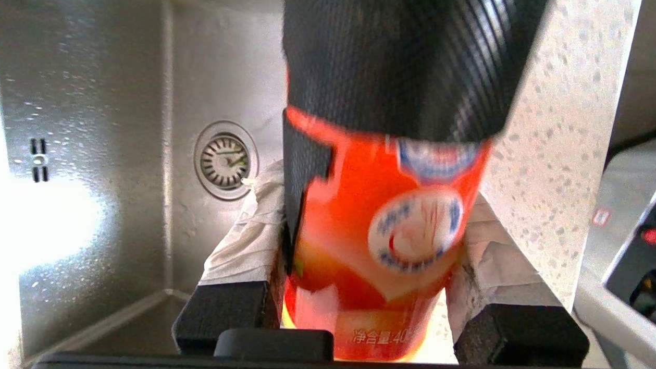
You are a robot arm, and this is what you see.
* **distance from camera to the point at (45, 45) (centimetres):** 35.9
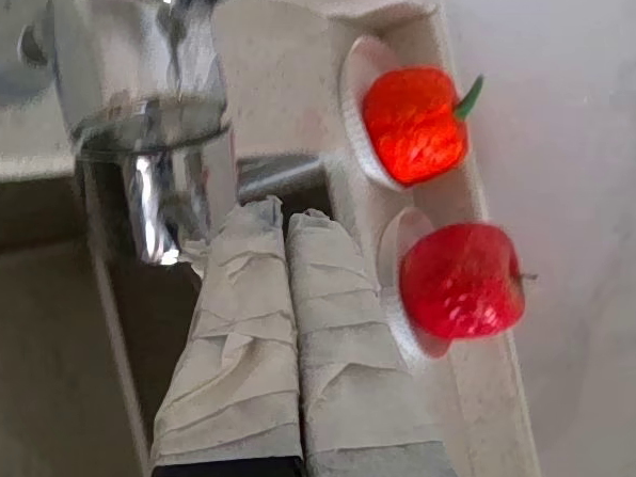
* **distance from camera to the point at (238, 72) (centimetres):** 35.1
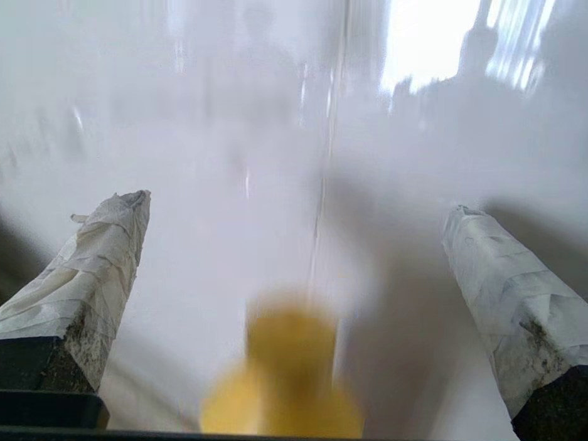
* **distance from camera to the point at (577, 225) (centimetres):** 15.1
